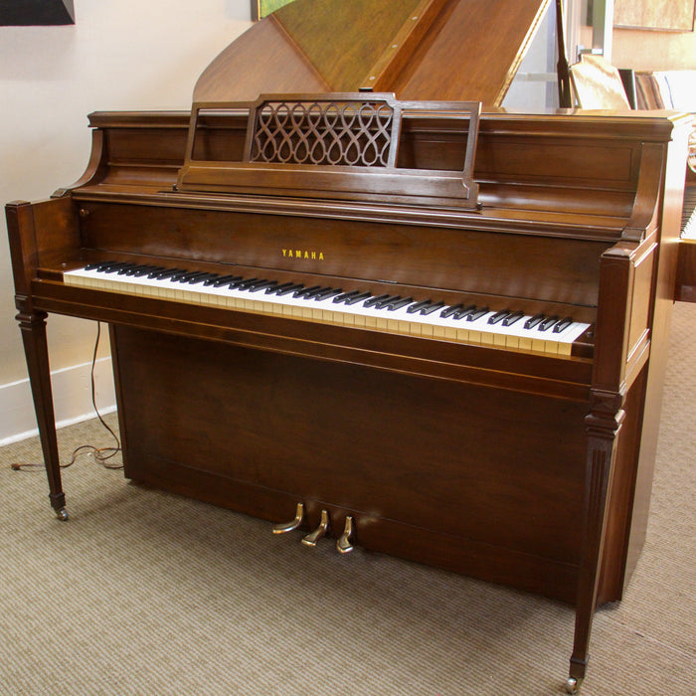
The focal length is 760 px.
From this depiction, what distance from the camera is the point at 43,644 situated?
195cm

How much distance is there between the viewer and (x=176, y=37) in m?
3.45

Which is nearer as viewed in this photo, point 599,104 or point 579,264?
point 579,264

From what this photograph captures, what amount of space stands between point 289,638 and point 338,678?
0.20 meters

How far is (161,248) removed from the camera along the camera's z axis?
2.33 metres

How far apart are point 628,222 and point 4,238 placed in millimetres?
2480

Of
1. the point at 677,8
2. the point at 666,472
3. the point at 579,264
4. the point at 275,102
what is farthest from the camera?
the point at 677,8

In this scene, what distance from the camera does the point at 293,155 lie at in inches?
82.2

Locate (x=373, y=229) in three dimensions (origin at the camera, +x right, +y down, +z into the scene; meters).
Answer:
(0.06, -0.30, 1.93)

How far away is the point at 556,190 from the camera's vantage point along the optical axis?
1.79m

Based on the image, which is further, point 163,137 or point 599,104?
point 599,104

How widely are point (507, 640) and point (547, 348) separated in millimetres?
855

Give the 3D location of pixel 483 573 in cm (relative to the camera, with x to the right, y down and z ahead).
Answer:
(39, 65, 218)

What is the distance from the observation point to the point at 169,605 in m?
2.11

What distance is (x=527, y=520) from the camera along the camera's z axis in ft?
6.72

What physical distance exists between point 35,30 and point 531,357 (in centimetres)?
252

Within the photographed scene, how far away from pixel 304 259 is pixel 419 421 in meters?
0.55

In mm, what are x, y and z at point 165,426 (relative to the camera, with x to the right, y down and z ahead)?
(-639, 273, 2658)

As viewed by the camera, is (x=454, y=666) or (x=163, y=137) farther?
(x=163, y=137)

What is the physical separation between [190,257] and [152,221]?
0.58ft

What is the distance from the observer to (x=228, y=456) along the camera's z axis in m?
2.54

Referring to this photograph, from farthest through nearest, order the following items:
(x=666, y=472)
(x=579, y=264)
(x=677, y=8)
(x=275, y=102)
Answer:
1. (x=677, y=8)
2. (x=666, y=472)
3. (x=275, y=102)
4. (x=579, y=264)

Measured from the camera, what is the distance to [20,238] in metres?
2.23
